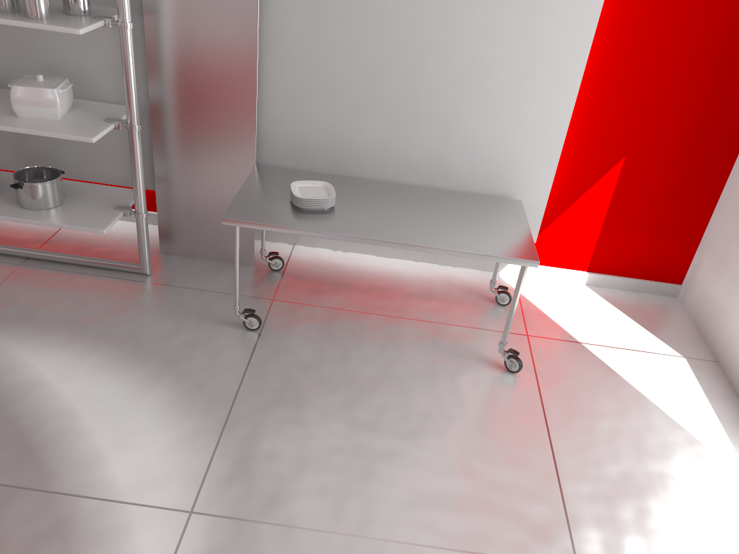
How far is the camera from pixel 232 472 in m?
2.65

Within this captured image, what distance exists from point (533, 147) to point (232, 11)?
1.75m

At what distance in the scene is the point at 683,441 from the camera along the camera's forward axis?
3116 millimetres

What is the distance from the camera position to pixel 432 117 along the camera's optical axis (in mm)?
3522

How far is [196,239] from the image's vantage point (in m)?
3.97

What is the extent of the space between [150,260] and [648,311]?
3.12m

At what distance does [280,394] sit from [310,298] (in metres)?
0.86

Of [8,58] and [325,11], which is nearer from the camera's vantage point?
[325,11]

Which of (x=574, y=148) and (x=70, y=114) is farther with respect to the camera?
(x=574, y=148)

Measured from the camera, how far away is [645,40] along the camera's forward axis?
351 centimetres

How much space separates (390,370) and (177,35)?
81.4 inches

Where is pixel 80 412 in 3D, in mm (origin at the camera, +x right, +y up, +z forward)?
(-1281, -603, 2836)

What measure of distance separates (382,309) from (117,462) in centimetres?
170

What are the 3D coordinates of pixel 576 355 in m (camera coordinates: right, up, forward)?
(1.17, -0.45, 3.61)

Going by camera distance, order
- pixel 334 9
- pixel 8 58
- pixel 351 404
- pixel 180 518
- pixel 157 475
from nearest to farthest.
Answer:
1. pixel 180 518
2. pixel 157 475
3. pixel 351 404
4. pixel 334 9
5. pixel 8 58

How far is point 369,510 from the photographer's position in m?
2.57

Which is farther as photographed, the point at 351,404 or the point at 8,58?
the point at 8,58

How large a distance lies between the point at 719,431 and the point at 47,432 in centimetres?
316

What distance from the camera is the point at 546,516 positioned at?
8.67 ft

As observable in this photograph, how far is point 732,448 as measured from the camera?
3.11m

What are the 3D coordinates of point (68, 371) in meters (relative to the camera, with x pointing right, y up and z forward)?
(-1.43, -0.45, 3.05)

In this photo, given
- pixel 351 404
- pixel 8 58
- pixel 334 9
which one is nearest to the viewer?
pixel 351 404

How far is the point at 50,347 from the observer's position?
3.18 meters
